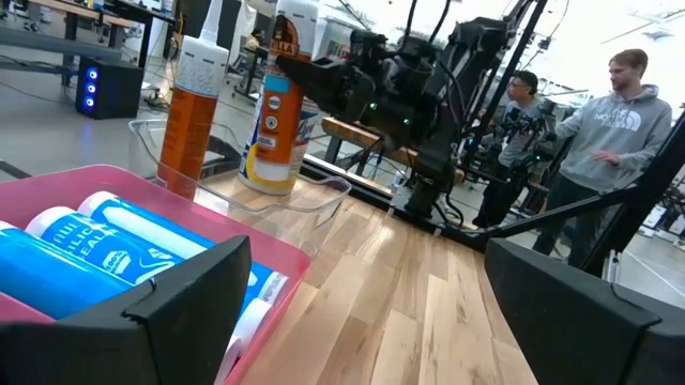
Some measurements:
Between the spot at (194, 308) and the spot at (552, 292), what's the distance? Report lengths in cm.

Approximately 7.9 cm.

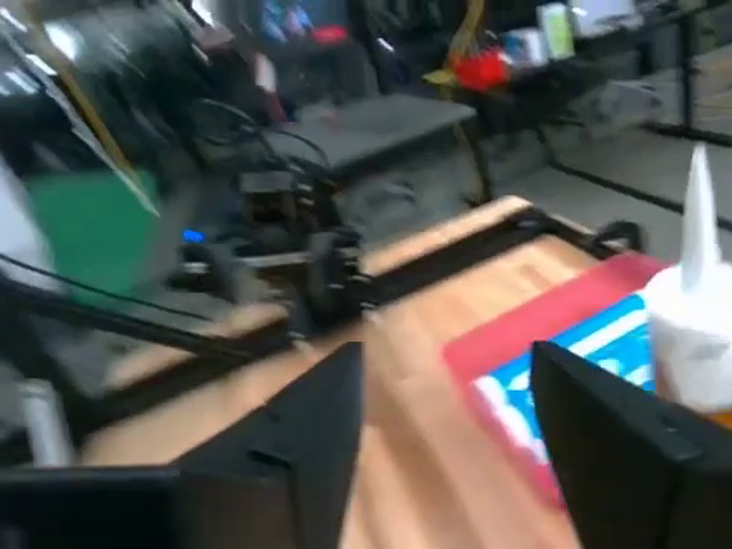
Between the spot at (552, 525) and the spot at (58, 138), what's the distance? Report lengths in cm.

Approximately 386.6 cm.

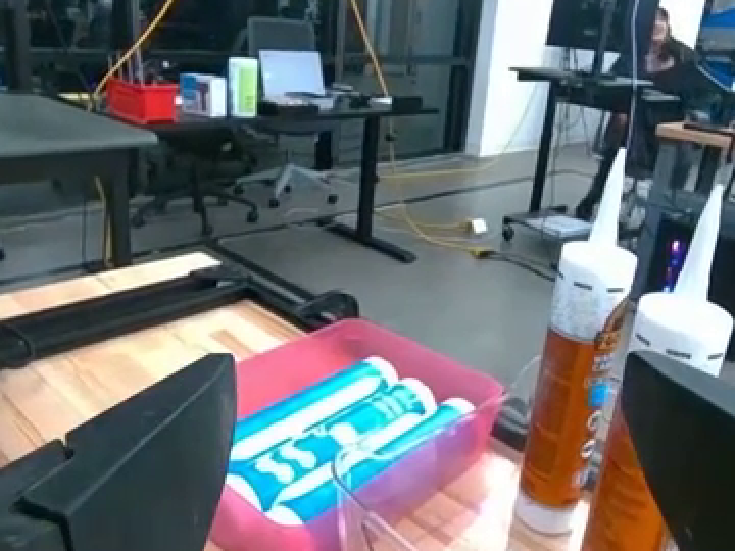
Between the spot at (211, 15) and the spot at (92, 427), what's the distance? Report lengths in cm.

Approximately 421.0 cm.

